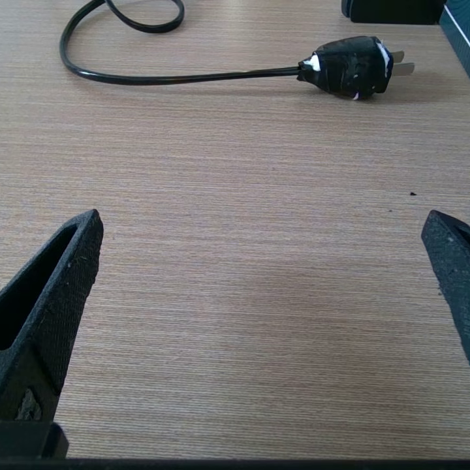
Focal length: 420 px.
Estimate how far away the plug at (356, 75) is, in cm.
22.0
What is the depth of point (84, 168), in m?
0.197
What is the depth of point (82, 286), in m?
0.103
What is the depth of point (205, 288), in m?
0.155
